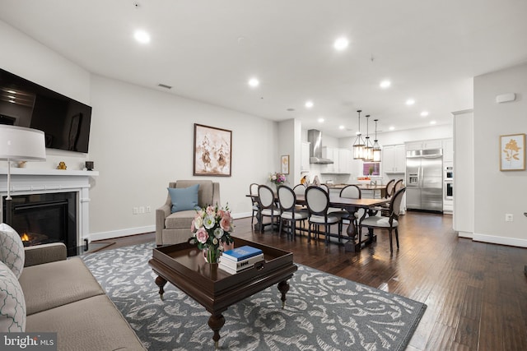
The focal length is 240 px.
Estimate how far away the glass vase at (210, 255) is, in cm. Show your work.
Edges: (202, 253), (221, 253)
Actual size ≈ 14.8 cm
Size in the image = 221 - 202 = 19 px
Distance = focal length · actual size / size in the image = 240 · 14.8 / 19 = 186.9 cm
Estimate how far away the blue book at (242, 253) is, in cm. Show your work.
Edges: (225, 257), (259, 249)
Actual size ≈ 24.9 cm
Size in the image = √((259 - 225)² + (257 - 249)²) = 35 px
Distance = focal length · actual size / size in the image = 240 · 24.9 / 35 = 170.7 cm
